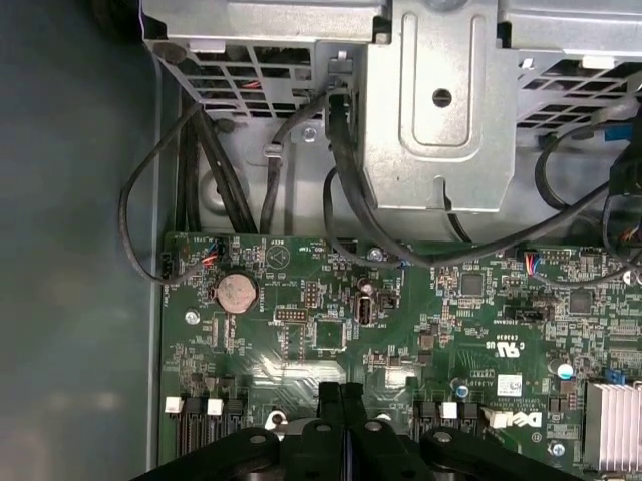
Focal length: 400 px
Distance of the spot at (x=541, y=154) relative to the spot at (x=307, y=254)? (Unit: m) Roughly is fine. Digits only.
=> 0.13
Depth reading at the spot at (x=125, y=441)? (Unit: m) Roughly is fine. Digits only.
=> 0.18
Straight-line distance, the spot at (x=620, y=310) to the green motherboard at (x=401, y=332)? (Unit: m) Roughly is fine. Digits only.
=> 0.12
